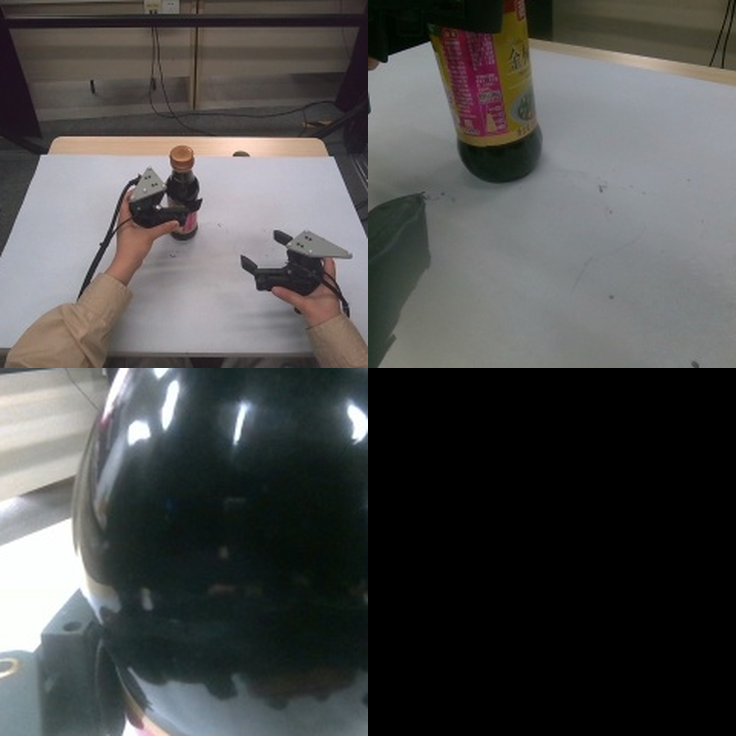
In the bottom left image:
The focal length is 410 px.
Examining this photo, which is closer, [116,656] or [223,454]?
[223,454]

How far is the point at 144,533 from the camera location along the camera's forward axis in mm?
54

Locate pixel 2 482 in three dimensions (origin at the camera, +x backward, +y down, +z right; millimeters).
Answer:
(-1498, -242, -629)

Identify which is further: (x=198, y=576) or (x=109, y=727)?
(x=109, y=727)

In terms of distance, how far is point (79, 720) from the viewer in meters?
0.079

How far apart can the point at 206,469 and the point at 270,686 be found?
0.102ft

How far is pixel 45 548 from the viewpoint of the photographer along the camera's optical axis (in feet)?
1.311

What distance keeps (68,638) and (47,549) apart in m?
0.336

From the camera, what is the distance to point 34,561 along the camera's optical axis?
0.381 meters

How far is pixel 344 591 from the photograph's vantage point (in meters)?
0.048

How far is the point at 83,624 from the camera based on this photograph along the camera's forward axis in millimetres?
83

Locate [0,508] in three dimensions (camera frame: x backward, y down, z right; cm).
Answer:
(-185.2, -18.6, -78.6)

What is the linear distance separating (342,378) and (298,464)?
0.011 metres

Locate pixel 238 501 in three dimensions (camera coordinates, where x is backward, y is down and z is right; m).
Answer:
(-0.048, -0.006, 0.007)

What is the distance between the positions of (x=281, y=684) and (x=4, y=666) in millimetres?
49

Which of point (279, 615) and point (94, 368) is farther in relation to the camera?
point (94, 368)

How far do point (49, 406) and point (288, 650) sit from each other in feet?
5.410

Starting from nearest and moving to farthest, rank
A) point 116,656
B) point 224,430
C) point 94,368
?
point 224,430, point 116,656, point 94,368

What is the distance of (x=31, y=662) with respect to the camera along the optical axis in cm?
7.5

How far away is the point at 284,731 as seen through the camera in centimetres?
6.0

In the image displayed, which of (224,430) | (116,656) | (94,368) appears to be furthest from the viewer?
(94,368)

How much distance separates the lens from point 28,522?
69.18 inches
